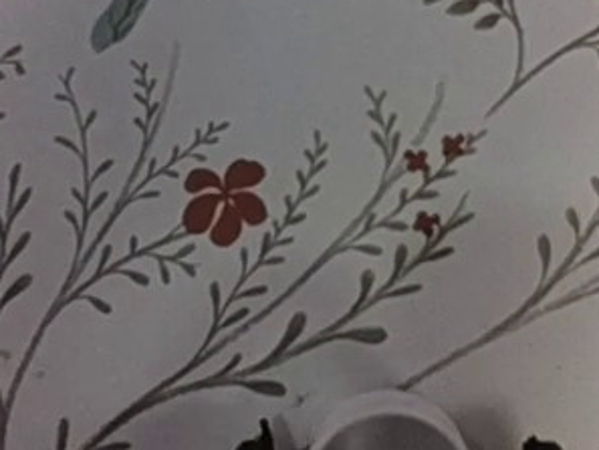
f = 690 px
depth from camera for point (521, 85)
Measure in centimetres.
10.7 centimetres or so.

How far away from the viewer does point (438, 55) sit in centimetres?
About 10.9 centimetres from the camera.

What's the range from the camera to point (198, 307) in centimetres?
Roughly 10.8 centimetres from the viewpoint.

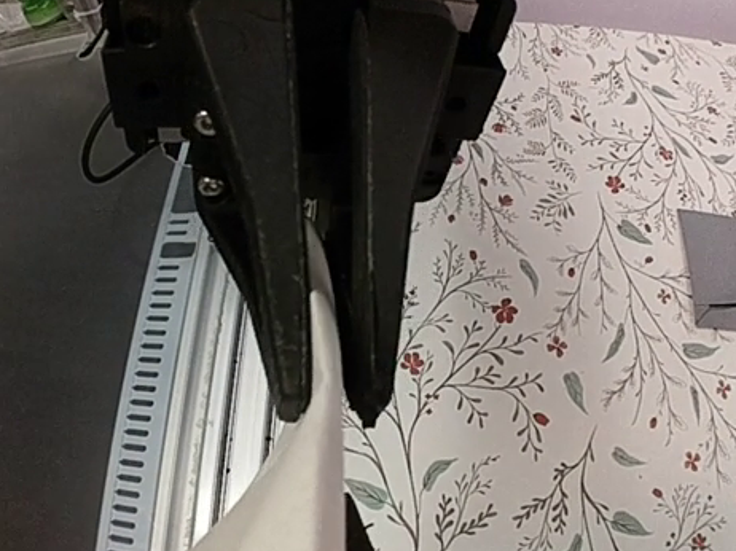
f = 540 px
depth from camera for point (542, 204)
Measure in centimetres.
42.8 centimetres or so.

How far away from the viewer does point (276, 347) sit in centimetres?
About 8.8 centimetres from the camera.

What's the range from the camera to point (555, 537) in centimetres?
Roughly 30.7 centimetres from the viewpoint.

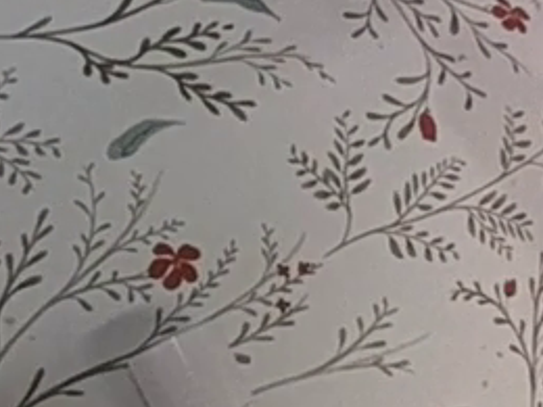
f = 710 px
depth from camera for point (161, 1)
Measure in centimetres.
22.2 centimetres or so.

How far away from the viewer does point (341, 272) sit in centimetres?
About 20.7 centimetres from the camera.

What's the range from the camera to point (205, 193) in centimetres?
Roughly 20.1 centimetres from the viewpoint.

